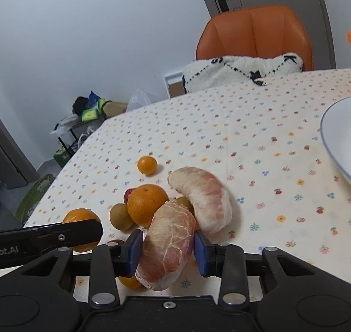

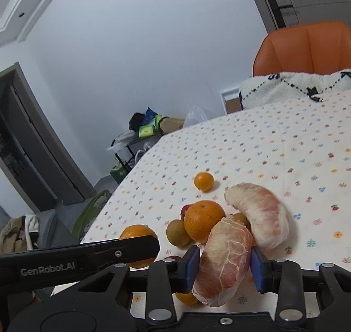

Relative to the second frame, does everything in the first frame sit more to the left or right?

Left

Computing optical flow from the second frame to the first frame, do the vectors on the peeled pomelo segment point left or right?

Left

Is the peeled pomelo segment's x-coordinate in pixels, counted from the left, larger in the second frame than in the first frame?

Yes

